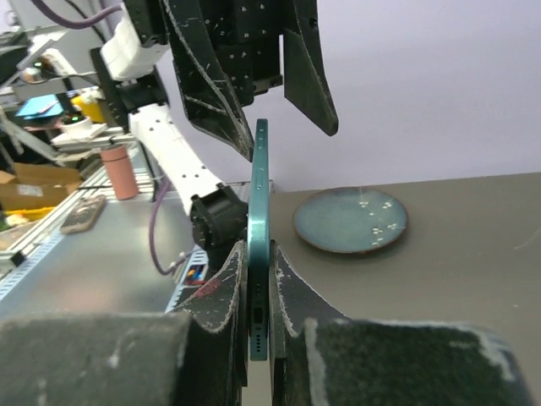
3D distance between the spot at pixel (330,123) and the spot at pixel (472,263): 42 centimeters
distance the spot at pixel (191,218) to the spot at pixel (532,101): 71 centimeters
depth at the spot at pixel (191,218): 53 centimeters
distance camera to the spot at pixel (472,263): 52 centimeters
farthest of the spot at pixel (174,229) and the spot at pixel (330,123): the spot at pixel (174,229)
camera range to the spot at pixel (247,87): 26 centimeters
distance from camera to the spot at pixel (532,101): 67 centimeters
